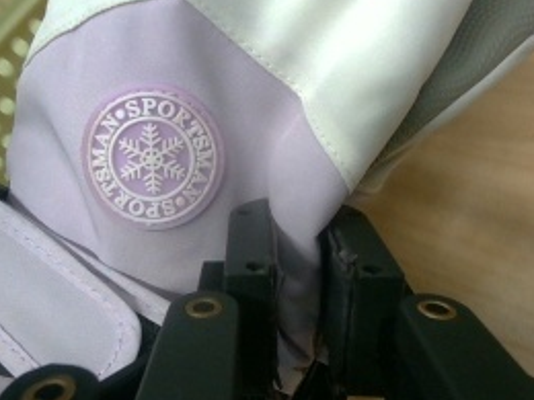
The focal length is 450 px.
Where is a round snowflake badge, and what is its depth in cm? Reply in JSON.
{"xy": [153, 158], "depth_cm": 9.3}
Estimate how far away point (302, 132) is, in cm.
9.1
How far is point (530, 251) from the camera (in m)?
0.172
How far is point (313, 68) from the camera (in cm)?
8.8
